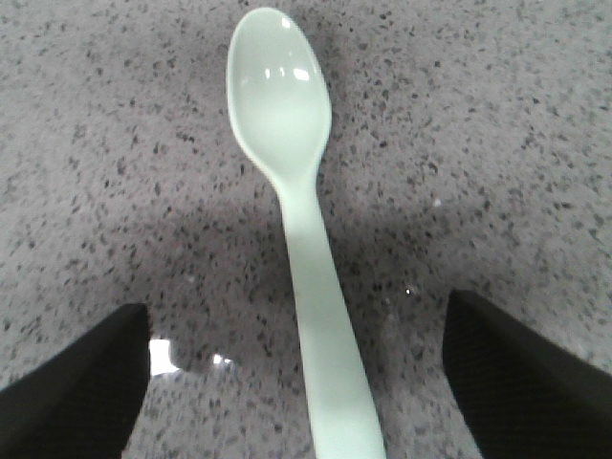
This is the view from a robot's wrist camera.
Prompt: For the fingers to point straight at the pale mint-green spoon @ x=288, y=143, how much horizontal and vertical travel is needed?
Response: 0.1 inches to the left and 1.4 inches up, then it's aligned.

Prompt: What's the remaining forward stroke to the pale mint-green spoon @ x=288, y=143?
Response: It's 1.9 inches.

